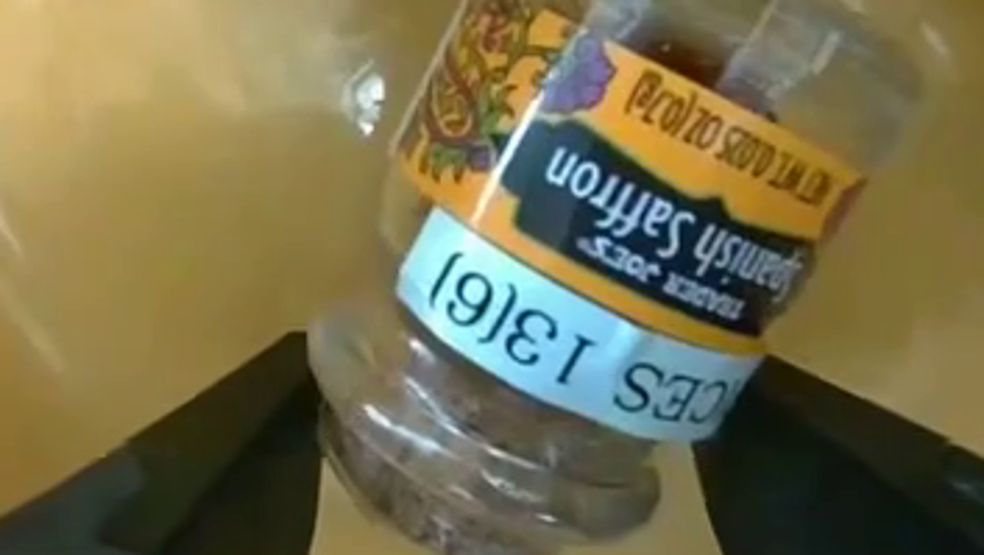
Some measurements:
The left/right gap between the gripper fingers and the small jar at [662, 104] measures 0.01 m right.
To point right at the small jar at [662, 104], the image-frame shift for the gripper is up.
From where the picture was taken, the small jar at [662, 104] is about 0.07 m away.
